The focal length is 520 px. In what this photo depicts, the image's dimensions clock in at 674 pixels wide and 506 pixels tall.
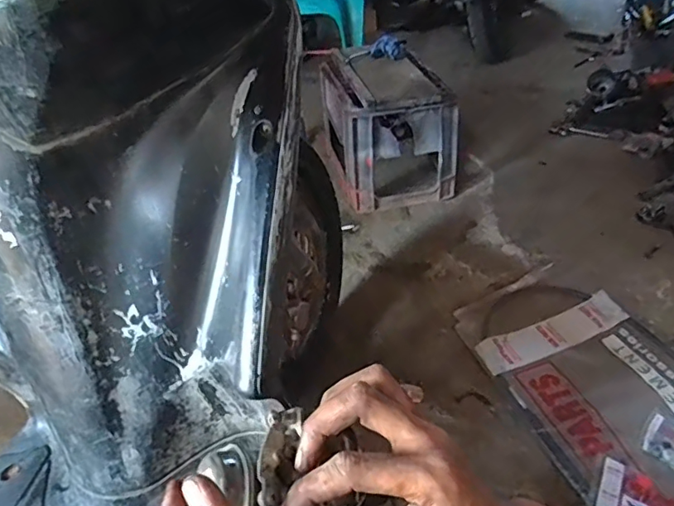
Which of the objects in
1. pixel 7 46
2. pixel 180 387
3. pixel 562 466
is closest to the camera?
pixel 7 46

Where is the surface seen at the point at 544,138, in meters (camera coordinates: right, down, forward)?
(0.622, -0.343, 1.563)

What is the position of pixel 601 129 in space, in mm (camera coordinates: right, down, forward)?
(814, -380, 1604)

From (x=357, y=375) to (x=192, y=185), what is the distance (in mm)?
214

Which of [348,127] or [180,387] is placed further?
[348,127]

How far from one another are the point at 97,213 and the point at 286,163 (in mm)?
158

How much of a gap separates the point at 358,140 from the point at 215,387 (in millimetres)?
865

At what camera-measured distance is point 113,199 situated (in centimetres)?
42.2

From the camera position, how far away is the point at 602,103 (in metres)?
1.590

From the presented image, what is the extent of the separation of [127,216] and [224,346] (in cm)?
13.5

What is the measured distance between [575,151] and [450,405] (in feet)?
3.015

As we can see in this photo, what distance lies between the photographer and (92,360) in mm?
458

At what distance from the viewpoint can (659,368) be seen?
0.862m

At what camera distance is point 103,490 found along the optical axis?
52.3 centimetres

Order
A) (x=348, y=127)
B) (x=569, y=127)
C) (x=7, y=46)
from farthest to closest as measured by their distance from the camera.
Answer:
(x=569, y=127)
(x=348, y=127)
(x=7, y=46)

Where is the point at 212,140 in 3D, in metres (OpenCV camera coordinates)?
(-0.103, -0.093, 0.430)

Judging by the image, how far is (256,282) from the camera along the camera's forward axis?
389 mm

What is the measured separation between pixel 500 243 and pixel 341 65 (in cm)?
61.9

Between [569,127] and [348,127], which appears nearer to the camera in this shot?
[348,127]

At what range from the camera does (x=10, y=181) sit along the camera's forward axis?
38.1 centimetres

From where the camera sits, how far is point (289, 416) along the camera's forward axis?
322mm

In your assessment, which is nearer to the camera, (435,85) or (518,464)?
(518,464)

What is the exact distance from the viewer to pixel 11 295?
42.8 centimetres
